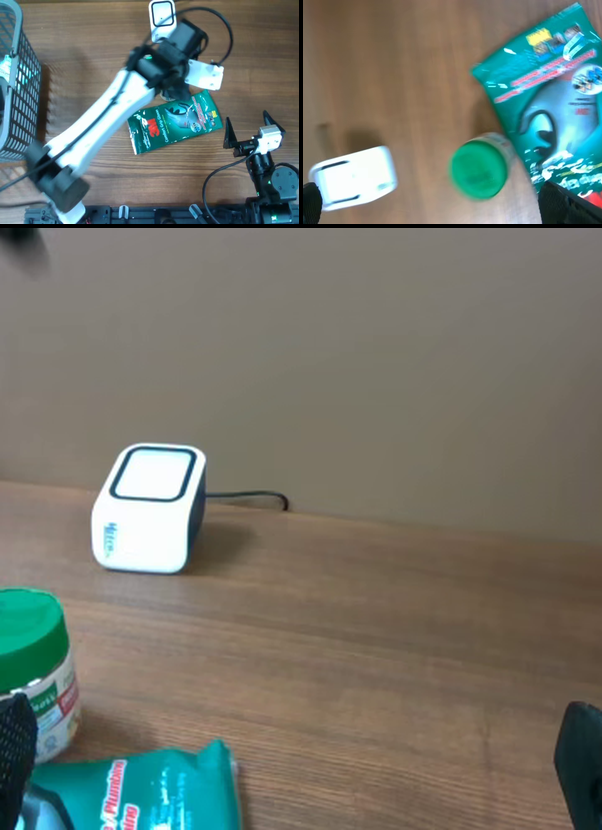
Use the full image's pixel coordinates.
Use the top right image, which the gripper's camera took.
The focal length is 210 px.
Q1. The green-lidded jar seen at (479, 166) right of the gripper?
Options: Yes | No
A1. Yes

Q2. Tell me how much farther the gripper must advance to line up with the green-lidded jar seen at (479, 166).
Options: 21 cm | 11 cm
A2. 11 cm

